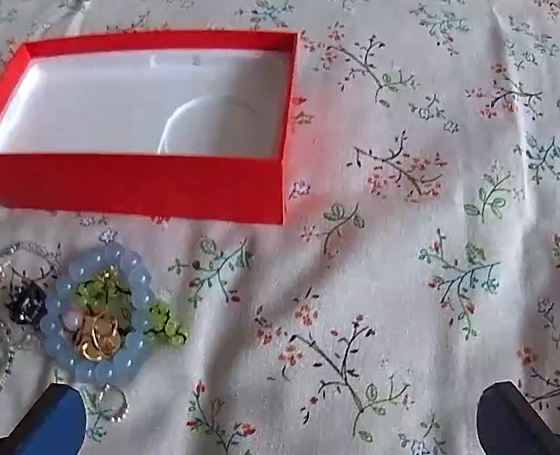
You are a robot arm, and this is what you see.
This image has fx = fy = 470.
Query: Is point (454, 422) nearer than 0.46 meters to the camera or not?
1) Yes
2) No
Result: 1
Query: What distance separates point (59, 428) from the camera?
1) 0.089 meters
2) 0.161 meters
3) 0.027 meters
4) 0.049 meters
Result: 1
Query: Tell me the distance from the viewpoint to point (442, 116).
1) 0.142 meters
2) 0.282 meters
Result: 2
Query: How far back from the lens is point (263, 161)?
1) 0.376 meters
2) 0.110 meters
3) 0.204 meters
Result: 3
